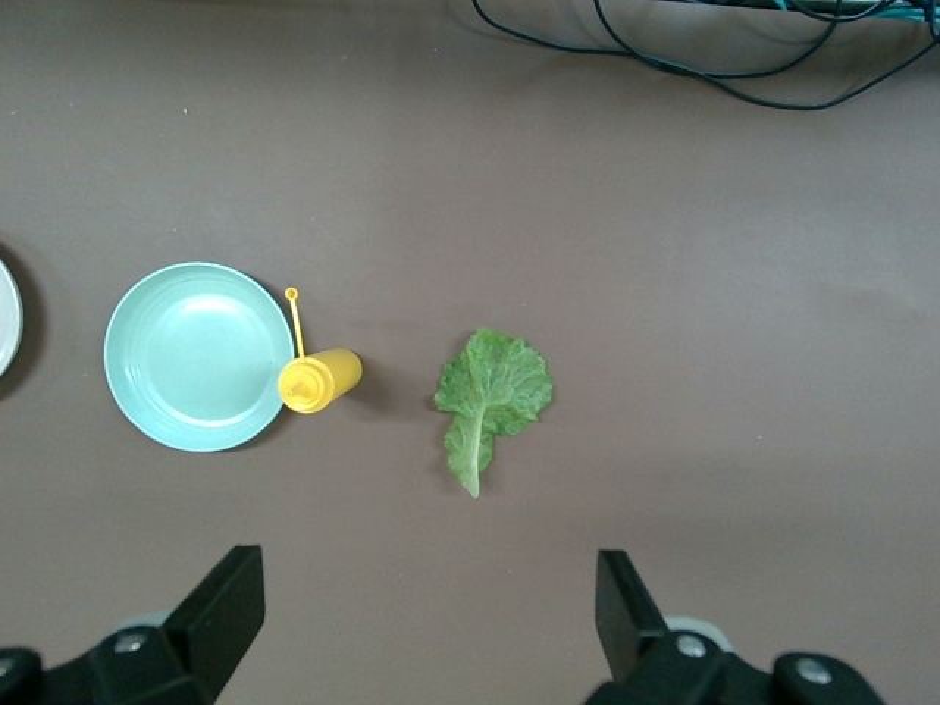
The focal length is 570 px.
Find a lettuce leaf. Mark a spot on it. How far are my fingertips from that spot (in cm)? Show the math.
Where the fingertips would meet: pixel (436, 562), depth ≈ 16.4 cm
Lettuce leaf: pixel (494, 388), depth ≈ 60.1 cm
Forward = object depth − fingertip depth = 60.1 − 16.4 = 43.7 cm
Right of the fingertips ≈ 3.2 cm
Down from the fingertips ≈ -2.5 cm
Straight-line distance = √(forward² + right² + down²) = √(43.7² + 3.2² + (-2.5)²) = 43.9 cm
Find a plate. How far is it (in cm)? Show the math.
Position in the image: (197, 338)
Edge pixels: (198, 263), (198, 451)
Apparent size = 451 − 263 = 188 px
Actual size ≈ 19.7 cm
Depth = focal length × actual size ÷ apparent size = 570 × 19.7 ÷ 188 = 59.7 cm
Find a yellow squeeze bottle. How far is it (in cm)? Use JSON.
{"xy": [312, 381], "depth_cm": 46.4}
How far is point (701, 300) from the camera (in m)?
0.613
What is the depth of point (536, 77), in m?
0.596
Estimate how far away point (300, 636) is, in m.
0.633
